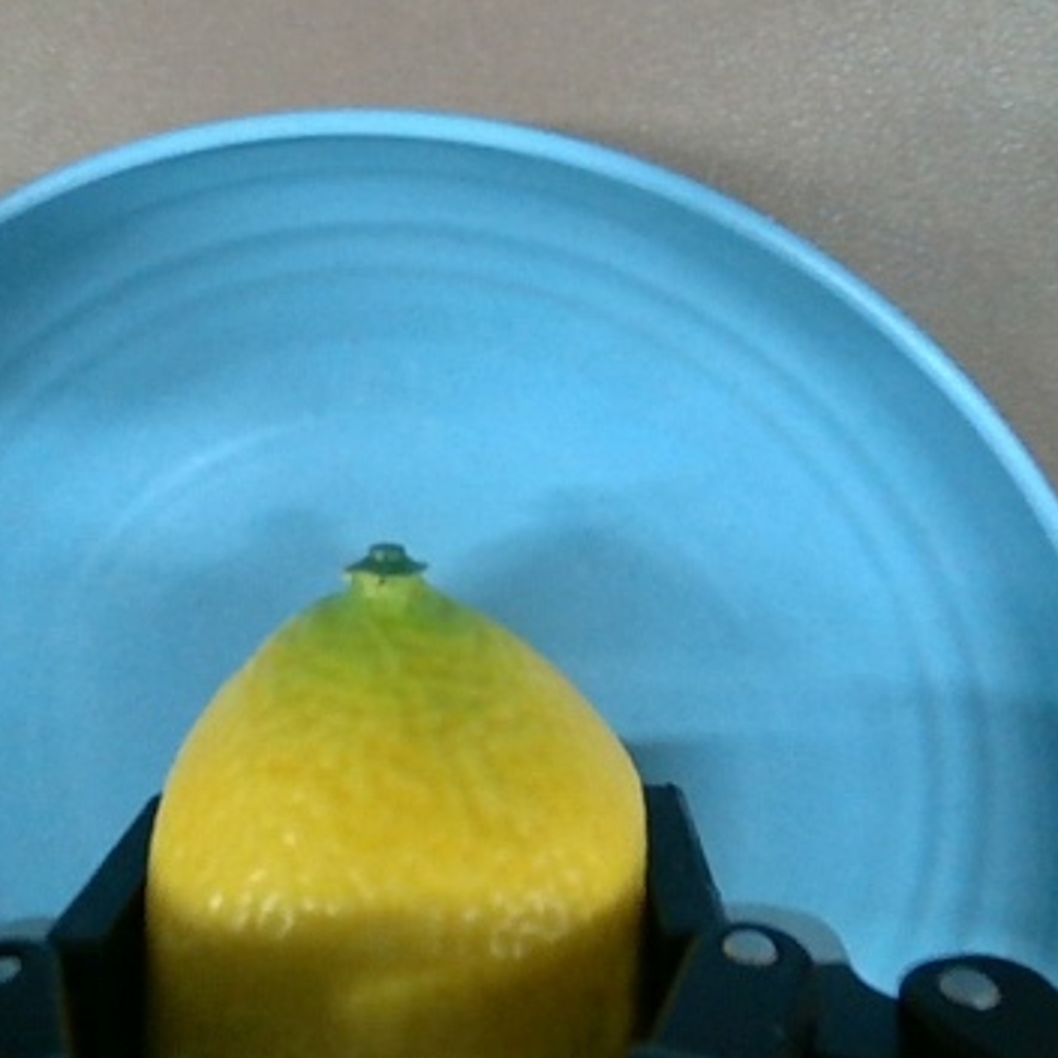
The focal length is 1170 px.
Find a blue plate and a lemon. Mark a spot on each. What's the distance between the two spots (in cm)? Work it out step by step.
Blue plate: pixel (238, 353), depth ≈ 15.9 cm
Lemon: pixel (395, 894), depth ≈ 11.2 cm
Difference in the image plane ≈ 6.0 cm
Depth difference = 15.9 − 11.2 = 4.7 cm
Distance = √(difference in the image plane² + depth difference²) = √(6.0² + 4.7²) = 7.6 cm
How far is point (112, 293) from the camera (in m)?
0.155
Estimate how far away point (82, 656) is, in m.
0.173
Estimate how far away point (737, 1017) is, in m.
0.101
